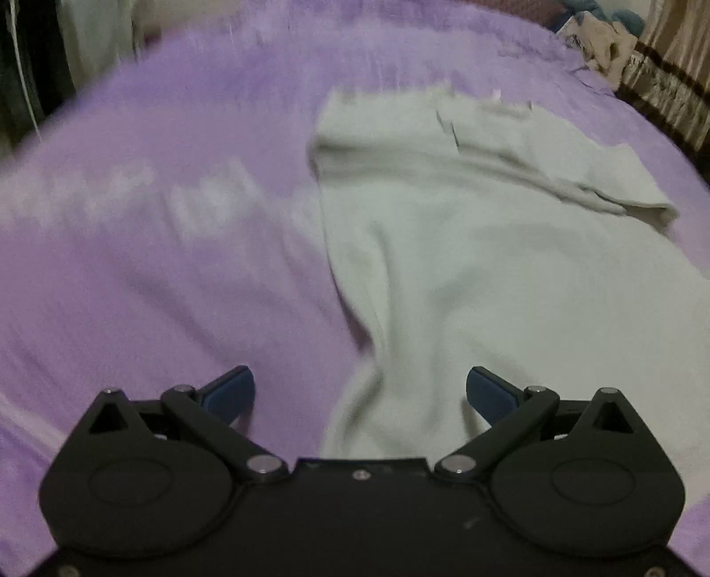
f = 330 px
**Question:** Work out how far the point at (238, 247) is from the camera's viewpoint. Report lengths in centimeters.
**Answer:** Roughly 20.7 cm.

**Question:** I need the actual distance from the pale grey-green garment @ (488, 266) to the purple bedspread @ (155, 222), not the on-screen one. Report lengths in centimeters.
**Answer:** Roughly 24.0 cm.

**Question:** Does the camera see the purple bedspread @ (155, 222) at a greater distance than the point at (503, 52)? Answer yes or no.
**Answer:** No.

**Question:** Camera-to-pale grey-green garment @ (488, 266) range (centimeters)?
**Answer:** Roughly 20.9 cm.

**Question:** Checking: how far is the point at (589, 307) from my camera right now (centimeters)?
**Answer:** Roughly 19.4 cm.

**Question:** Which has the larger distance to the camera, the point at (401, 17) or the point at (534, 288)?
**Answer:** The point at (401, 17).

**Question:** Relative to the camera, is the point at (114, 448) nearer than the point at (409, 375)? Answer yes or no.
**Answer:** Yes.

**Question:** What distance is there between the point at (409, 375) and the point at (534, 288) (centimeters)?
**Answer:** Roughly 10.7 cm.

